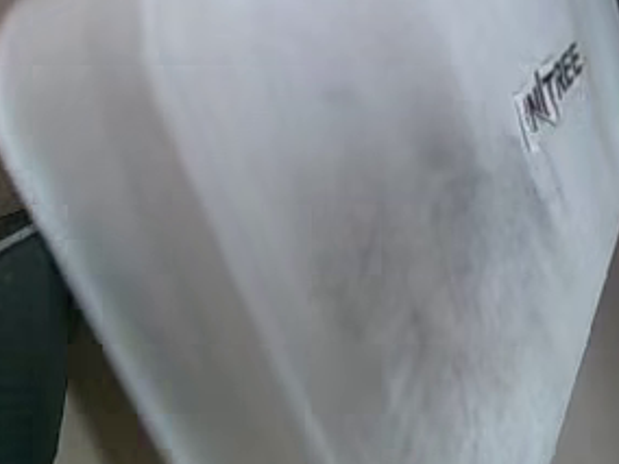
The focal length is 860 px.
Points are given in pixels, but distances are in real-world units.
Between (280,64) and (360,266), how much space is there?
0.022 meters

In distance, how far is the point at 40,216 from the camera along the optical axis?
0.081 m

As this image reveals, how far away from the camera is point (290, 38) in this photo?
86 millimetres

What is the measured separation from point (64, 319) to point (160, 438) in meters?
0.015

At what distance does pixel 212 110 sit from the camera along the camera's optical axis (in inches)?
2.89

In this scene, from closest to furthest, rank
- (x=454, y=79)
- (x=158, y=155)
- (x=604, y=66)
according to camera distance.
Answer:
(x=158, y=155)
(x=454, y=79)
(x=604, y=66)

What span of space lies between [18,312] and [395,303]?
38 millimetres

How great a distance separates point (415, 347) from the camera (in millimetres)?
93

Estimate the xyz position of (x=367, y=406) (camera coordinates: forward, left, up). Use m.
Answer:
(0.084, -0.006, -0.017)

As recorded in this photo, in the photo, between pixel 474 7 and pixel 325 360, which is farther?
pixel 474 7

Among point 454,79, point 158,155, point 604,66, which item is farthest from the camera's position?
point 604,66

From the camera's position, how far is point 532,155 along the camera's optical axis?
13.5 centimetres

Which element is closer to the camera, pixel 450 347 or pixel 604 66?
pixel 450 347

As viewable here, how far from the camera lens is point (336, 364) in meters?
0.082

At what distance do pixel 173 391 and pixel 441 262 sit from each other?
0.037 meters

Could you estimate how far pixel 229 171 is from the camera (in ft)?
0.241

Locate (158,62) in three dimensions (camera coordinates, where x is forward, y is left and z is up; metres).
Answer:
(0.071, 0.013, 0.014)

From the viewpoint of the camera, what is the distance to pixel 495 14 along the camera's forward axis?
134mm

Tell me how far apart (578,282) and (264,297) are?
0.271 ft

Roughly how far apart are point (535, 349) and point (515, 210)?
0.066 feet

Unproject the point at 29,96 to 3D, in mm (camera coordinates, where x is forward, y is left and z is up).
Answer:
(76, 25, 12)

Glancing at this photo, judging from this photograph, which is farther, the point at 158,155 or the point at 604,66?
the point at 604,66

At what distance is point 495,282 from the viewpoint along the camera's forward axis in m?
0.114
